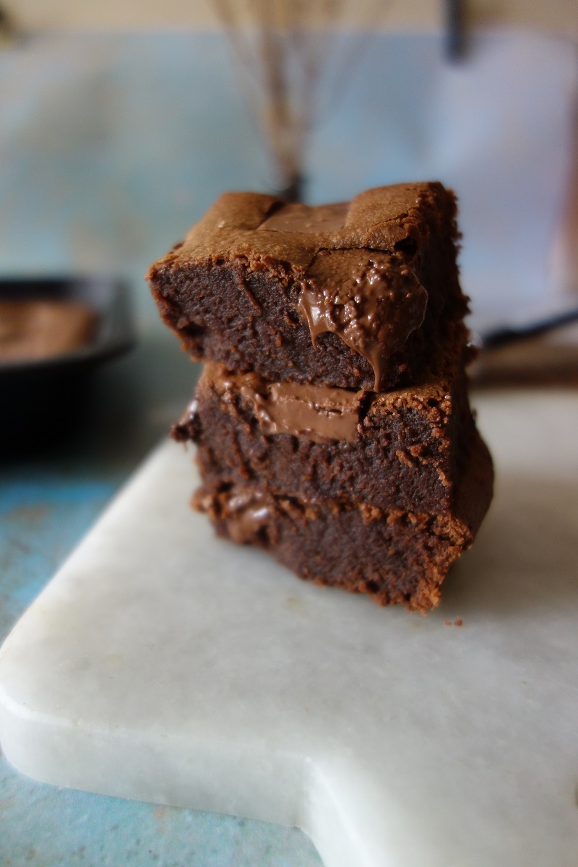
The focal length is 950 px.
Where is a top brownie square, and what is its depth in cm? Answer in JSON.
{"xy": [316, 287], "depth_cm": 18.1}
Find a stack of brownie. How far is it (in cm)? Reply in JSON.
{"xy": [331, 384], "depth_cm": 19.4}
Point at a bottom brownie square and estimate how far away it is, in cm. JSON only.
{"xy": [357, 534], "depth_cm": 20.8}
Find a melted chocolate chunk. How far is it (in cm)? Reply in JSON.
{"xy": [363, 303], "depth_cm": 17.8}
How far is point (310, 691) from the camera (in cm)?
18.4
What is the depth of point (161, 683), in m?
0.185
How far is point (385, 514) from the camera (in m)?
0.202
